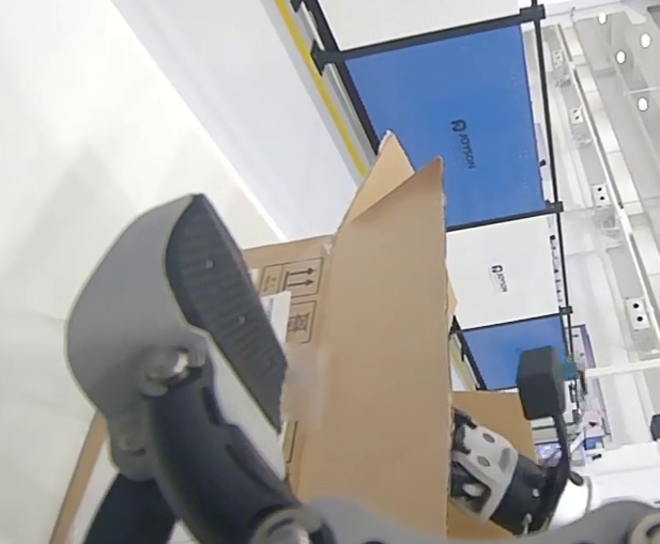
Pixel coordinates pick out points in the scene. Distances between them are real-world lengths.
Kindly provide the distance between the spot at pixel (104, 464) and the spot at pixel (169, 351).
around 0.34 m
Kindly provide the distance between the spot at pixel (609, 278) and the spot at pixel (400, 399).
around 7.00 m
Kindly provide the distance between the spot at pixel (304, 75) and the spot at pixel (582, 248).
around 5.39 m
What's the depth of the spot at pixel (304, 75) in this frame?
around 2.43 m
Depth ordering question: the spot at pixel (169, 351) in front of the spot at pixel (104, 464) relative to the camera? Answer yes or no.
yes
What distance separates the spot at pixel (582, 248) from the camera?
around 6.46 m
What depth does the camera see the spot at pixel (609, 278) at?
around 6.26 m
